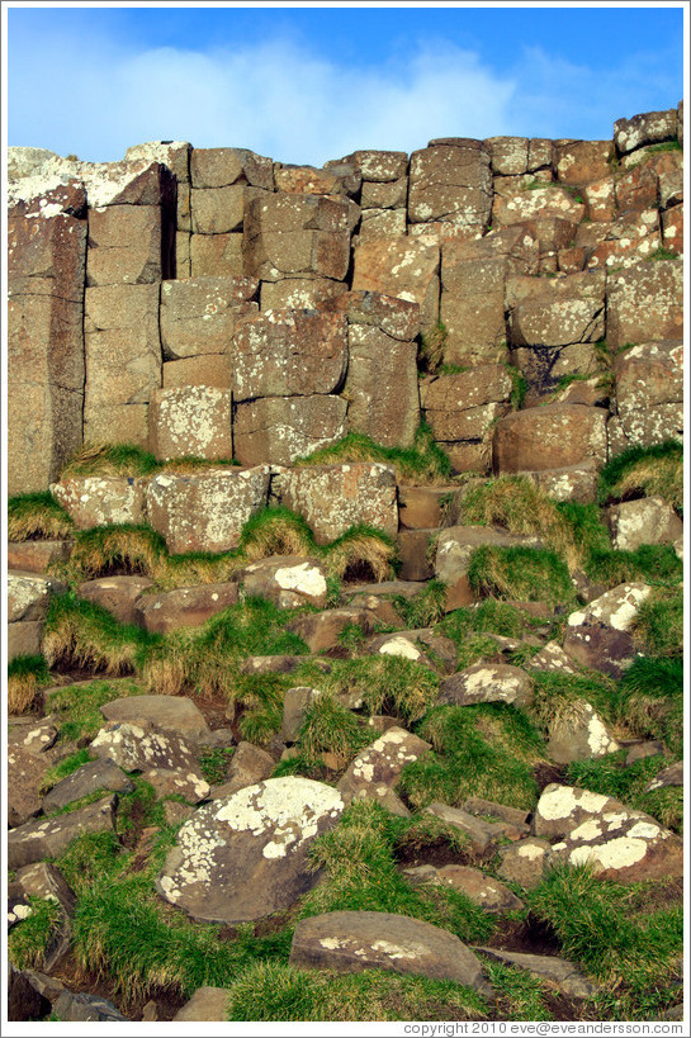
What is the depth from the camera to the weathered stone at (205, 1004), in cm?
435.5
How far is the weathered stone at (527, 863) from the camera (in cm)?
532.4
